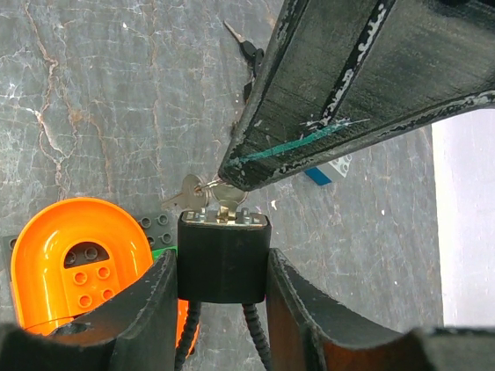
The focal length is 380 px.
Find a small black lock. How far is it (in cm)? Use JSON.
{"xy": [222, 245], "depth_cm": 13.3}
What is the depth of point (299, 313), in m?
0.084
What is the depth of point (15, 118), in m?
0.281
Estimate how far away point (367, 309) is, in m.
0.473
